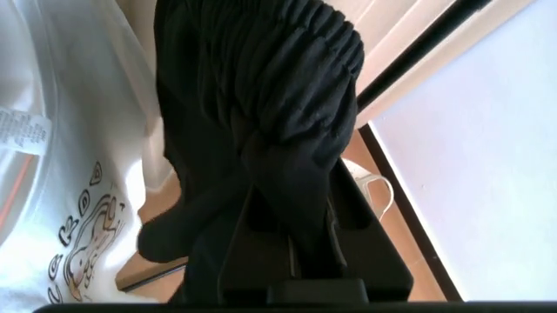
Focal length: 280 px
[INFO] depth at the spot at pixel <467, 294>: 54 in.
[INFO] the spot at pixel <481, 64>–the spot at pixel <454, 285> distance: 42 in.
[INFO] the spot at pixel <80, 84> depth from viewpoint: 11 in.
